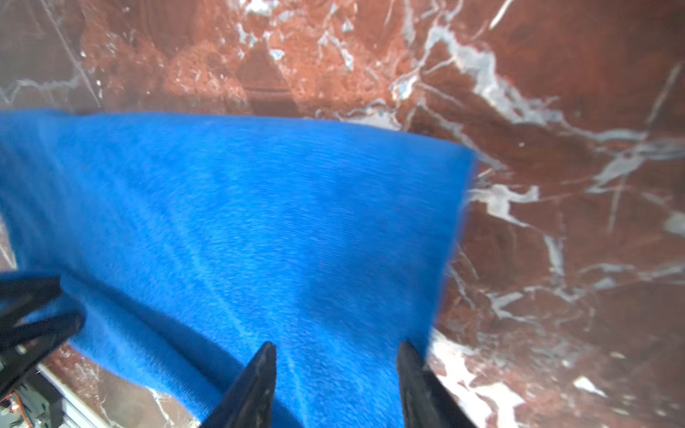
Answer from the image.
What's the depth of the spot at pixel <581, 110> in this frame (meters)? 0.071 m
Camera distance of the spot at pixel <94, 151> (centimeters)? 13.0 cm
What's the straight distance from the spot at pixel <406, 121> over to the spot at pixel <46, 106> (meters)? 0.221 m
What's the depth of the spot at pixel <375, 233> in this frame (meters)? 0.095 m
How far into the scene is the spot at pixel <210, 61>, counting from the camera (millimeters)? 107 mm
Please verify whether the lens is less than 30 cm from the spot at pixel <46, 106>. yes
